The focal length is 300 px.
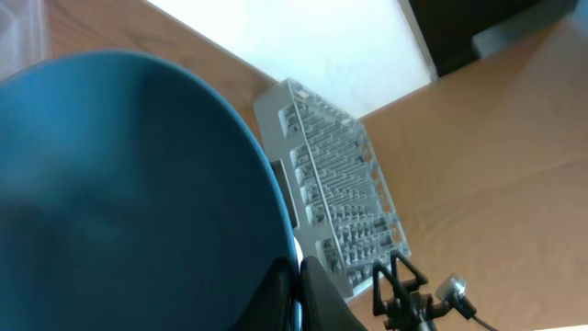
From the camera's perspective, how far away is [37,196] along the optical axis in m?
0.14

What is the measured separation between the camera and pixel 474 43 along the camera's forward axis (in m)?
1.00

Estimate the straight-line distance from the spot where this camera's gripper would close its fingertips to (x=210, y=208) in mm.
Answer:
60

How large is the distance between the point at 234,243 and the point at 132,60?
94mm

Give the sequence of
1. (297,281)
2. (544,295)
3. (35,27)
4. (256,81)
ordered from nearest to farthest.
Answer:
(297,281), (35,27), (256,81), (544,295)

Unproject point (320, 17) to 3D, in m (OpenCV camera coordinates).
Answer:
(0.053, -0.332, 0.663)

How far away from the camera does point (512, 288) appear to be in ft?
2.83

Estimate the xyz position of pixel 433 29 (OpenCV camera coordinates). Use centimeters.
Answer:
(39.4, -39.1, 85.2)

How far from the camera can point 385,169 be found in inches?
44.47

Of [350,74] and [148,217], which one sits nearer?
[148,217]

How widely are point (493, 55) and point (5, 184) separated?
122.2cm

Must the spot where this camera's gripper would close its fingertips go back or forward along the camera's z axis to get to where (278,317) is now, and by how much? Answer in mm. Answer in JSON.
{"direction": "back", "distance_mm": 36}

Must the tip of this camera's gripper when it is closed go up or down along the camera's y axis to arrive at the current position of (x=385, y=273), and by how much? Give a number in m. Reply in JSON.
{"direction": "down", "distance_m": 0.137}

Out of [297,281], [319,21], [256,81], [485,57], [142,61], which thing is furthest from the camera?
[485,57]

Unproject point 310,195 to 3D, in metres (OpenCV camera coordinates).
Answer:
(0.029, 0.058, 0.593)

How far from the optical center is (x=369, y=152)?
39.91 inches

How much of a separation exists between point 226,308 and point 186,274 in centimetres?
2.6

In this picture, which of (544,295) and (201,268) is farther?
(544,295)

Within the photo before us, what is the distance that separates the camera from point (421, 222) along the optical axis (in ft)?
3.38

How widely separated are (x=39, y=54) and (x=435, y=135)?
1062 millimetres

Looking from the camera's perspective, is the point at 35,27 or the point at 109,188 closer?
the point at 109,188

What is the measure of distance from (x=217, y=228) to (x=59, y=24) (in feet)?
1.34

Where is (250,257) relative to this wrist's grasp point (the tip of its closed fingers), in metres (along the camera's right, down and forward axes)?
(-0.018, 0.005, 0.029)

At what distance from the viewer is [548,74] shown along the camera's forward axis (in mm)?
898

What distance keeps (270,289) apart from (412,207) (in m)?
1.08

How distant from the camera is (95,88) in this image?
0.14 m

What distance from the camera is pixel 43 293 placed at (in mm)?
140
